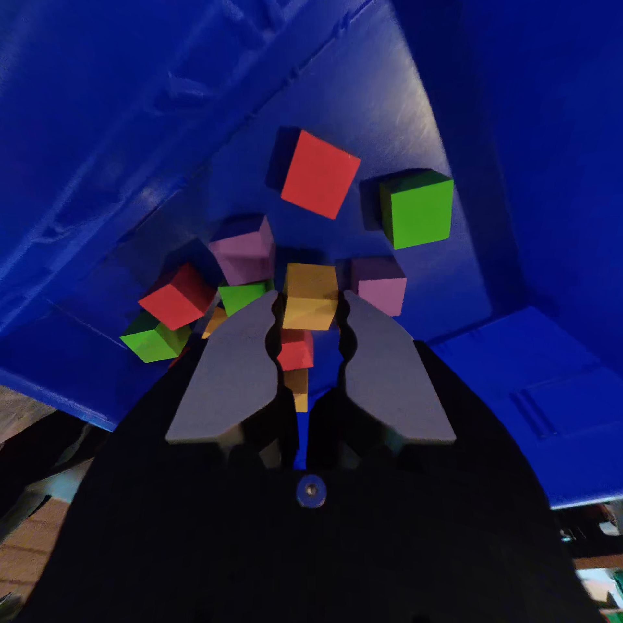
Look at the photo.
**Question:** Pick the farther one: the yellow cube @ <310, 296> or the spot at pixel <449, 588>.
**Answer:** The yellow cube @ <310, 296>

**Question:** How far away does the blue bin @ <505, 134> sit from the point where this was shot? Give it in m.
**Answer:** Around 0.110 meters

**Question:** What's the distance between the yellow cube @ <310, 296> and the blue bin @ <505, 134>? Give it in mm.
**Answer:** Around 107 millimeters

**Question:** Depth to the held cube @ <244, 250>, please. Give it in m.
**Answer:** Around 0.123 meters

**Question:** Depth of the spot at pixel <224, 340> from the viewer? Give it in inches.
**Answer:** Around 3.7 inches

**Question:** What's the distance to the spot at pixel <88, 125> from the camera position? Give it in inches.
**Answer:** Around 1.8 inches

